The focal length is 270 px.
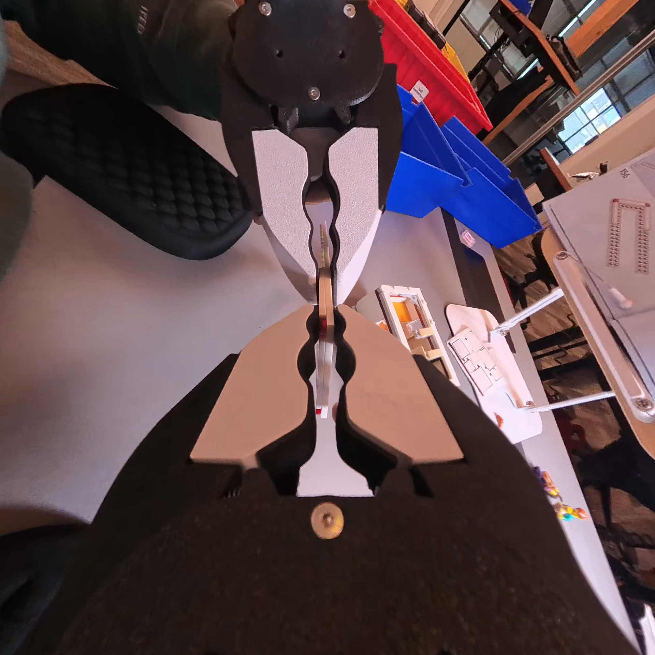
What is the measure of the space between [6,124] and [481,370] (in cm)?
56.4

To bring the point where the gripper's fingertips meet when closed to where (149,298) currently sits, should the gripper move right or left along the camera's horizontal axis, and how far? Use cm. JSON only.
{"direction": "left", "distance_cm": 13.9}

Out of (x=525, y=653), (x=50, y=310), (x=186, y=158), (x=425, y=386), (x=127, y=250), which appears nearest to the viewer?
(x=525, y=653)

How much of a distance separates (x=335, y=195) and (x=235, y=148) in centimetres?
5.4

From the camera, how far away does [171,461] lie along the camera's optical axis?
63 mm

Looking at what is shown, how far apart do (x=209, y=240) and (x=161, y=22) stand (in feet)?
0.491

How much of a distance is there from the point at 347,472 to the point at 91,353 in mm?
217

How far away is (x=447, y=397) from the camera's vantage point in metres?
0.079

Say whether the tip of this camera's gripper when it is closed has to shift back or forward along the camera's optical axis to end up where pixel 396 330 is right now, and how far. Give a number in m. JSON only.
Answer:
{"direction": "forward", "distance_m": 0.114}

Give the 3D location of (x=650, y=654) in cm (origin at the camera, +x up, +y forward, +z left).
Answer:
(-31.0, 26.1, -30.6)

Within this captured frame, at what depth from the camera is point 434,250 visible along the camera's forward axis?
0.531 metres

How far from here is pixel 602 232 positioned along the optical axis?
34.0 centimetres

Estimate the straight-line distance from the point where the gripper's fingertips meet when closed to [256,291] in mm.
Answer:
148

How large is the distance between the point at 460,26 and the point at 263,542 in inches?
257.80

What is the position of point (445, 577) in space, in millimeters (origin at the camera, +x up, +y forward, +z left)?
(-39, 43, -18)

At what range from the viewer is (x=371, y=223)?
14.5cm

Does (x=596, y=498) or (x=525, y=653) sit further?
(x=596, y=498)

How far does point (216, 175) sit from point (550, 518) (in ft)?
1.102

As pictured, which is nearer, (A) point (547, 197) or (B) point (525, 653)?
(B) point (525, 653)

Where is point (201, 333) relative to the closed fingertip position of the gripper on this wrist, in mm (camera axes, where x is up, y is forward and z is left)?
(-13, 81, 103)

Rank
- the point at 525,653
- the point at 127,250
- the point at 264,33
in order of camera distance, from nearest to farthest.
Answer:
the point at 525,653 < the point at 264,33 < the point at 127,250

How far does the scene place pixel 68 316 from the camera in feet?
0.602

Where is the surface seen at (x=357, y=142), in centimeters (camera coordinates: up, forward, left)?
(9.5, 14.1, -1.5)

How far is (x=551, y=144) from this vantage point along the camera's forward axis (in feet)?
14.858

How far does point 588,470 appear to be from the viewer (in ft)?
5.486

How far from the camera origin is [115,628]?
0.126 ft

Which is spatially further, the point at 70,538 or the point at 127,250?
the point at 127,250
